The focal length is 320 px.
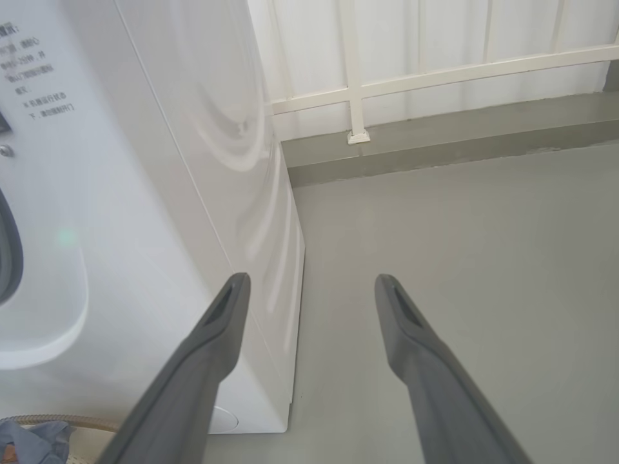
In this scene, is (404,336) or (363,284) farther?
(363,284)

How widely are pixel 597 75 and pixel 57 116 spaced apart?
150.2cm

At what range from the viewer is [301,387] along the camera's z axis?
493 mm

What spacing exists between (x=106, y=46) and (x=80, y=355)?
0.985ft

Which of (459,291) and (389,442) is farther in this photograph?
(459,291)

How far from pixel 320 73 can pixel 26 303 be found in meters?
1.007

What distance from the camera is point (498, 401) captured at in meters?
0.424

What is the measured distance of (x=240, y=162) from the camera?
0.373 m

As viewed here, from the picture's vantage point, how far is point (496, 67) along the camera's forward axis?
3.193 ft

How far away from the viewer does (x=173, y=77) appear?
0.243 meters

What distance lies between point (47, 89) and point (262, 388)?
0.325 metres

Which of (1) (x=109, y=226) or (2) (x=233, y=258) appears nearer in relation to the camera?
(1) (x=109, y=226)

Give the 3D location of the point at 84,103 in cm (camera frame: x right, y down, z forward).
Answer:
(-12.2, -7.0, 17.1)

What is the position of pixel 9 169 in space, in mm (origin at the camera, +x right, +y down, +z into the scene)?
(-212, -45, 217)

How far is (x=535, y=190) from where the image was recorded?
0.812m

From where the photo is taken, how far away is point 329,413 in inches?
17.79

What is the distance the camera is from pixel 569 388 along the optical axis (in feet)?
1.381
